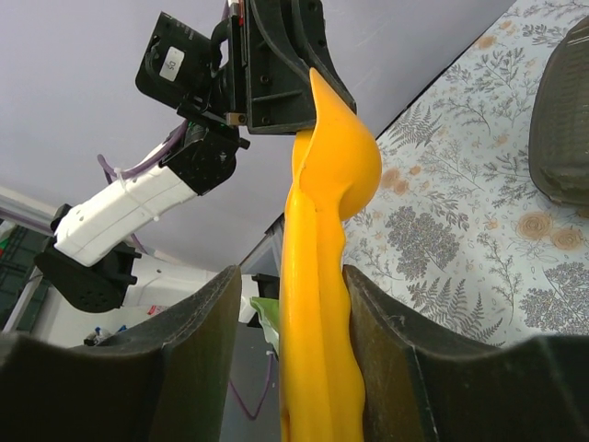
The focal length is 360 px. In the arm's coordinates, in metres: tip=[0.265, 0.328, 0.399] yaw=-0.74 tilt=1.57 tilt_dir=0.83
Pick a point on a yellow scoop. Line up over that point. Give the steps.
Yellow scoop: pixel (336, 157)
Going straight down, the gripper lands at: (572, 421)
Gap right in the picture ≈ 0.029 m, after correcting for the viewing angle (in raw pixels, the point is left of the landing spot)
Gap up in the picture ≈ 0.048 m
Picture right, in the arm's axes = (cos(yaw), sin(yaw)) = (cos(-0.74), sin(-0.74)) = (0.738, -0.674)
Picture up, in the arm's axes = (-sin(yaw), cos(yaw)) = (0.674, 0.738)
Move = gap right * picture right + gap up * picture up = 0.029 * (0.738, -0.674) + 0.048 * (0.674, 0.738) = (0.054, 0.016) m
Target = tip + move = (0.265, 0.328) + (0.054, 0.016) = (0.319, 0.344) m
Length of the move = sqrt(0.054^2 + 0.016^2) = 0.056 m
Already lined up (within 0.02 m)? 0.056 >= 0.02, so no
